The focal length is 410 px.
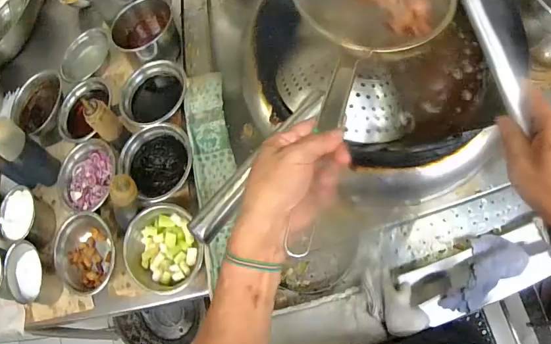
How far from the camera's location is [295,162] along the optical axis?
35.8 centimetres

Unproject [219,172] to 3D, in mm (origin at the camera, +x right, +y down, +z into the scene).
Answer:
(-100, 2, 720)

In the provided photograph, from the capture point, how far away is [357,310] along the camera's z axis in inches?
22.61

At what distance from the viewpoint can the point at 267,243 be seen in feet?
1.182

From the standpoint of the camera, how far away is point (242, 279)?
14.59 inches

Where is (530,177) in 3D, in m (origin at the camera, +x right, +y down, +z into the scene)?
(0.213, 0.008, 0.295)

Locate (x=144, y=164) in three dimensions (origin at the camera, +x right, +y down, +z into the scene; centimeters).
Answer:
(-26.3, -1.0, 77.6)

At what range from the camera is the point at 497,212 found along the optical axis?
63.4cm

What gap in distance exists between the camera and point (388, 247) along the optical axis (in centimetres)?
65.0

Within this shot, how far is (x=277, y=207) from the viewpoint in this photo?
346 millimetres

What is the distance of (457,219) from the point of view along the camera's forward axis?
642 mm

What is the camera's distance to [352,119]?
537 mm
